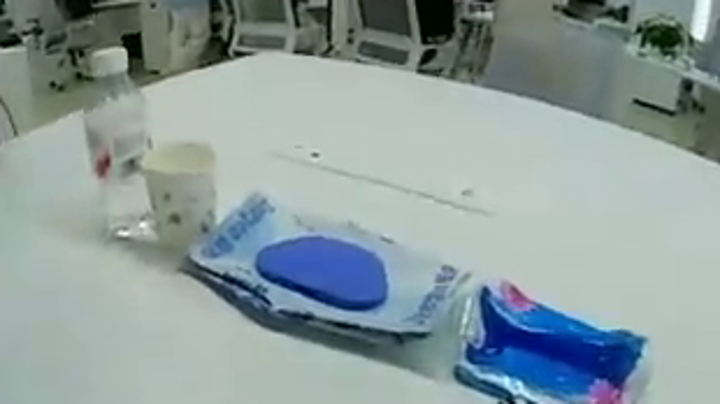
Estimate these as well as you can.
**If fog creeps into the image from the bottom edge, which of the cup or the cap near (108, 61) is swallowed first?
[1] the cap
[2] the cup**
[2] the cup

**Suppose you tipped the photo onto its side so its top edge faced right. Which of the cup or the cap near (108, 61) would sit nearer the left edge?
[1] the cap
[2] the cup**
[2] the cup

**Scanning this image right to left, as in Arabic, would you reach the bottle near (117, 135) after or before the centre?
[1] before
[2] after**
[2] after

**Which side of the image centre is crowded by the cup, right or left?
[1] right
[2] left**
[2] left

